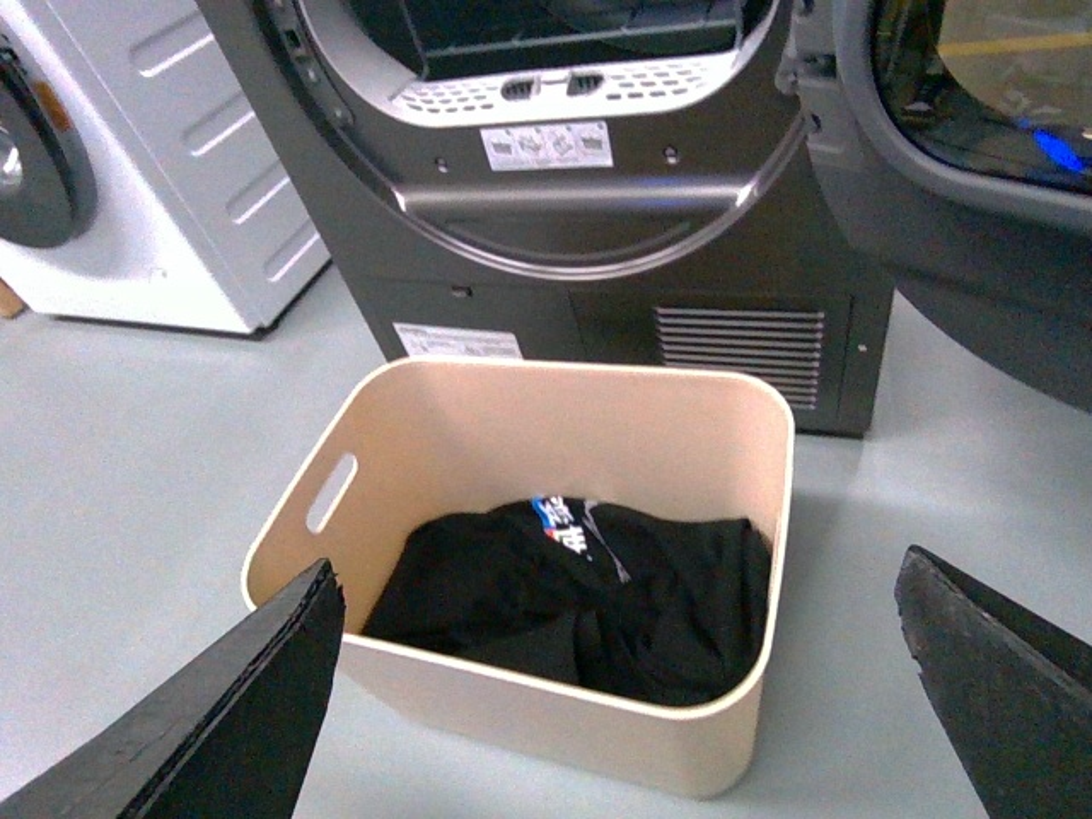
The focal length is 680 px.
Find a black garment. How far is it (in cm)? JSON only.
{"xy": [608, 598], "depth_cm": 58.6}
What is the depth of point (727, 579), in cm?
54.3
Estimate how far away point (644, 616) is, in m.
0.571
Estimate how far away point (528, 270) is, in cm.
69.1
